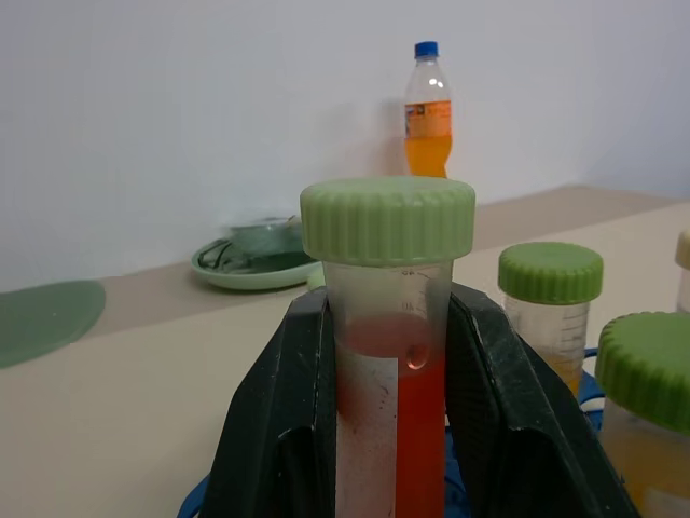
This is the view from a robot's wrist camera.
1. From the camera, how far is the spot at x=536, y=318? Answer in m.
The estimated depth of the spot at x=536, y=318 from the camera is 0.146 m.
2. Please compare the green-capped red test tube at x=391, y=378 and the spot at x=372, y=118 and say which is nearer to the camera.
The nearer to the camera, of the green-capped red test tube at x=391, y=378 and the spot at x=372, y=118, is the green-capped red test tube at x=391, y=378.
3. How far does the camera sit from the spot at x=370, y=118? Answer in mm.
From where the picture was taken, the spot at x=370, y=118 is about 614 mm away.
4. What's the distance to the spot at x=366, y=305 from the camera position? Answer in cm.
Measured from the camera, the spot at x=366, y=305 is 7.7 cm away.
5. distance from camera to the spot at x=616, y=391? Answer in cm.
The camera sees the spot at x=616, y=391 at a depth of 9.8 cm.
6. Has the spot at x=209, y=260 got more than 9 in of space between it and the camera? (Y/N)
Y
